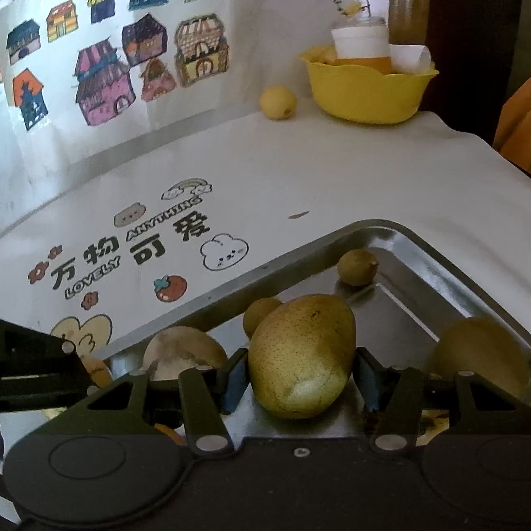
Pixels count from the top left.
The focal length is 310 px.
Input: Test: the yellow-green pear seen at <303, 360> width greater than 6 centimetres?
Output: No
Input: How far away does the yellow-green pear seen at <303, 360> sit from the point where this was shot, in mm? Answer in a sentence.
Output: The camera is separated from the yellow-green pear seen at <303, 360> by 114 millimetres.
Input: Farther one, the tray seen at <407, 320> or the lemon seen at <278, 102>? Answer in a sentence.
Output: From the camera's viewpoint, the farther of the tray seen at <407, 320> and the lemon seen at <278, 102> is the lemon.
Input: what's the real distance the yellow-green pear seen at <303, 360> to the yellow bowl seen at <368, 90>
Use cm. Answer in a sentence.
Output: The Euclidean distance from the yellow-green pear seen at <303, 360> to the yellow bowl seen at <368, 90> measures 36.5 centimetres.
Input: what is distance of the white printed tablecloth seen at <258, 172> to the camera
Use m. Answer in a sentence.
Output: The estimated depth of the white printed tablecloth seen at <258, 172> from the camera is 0.324 metres.
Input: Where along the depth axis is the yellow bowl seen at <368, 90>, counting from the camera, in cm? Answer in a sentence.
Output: Along the camera's viewing axis, the yellow bowl seen at <368, 90> is 33.4 centimetres out.
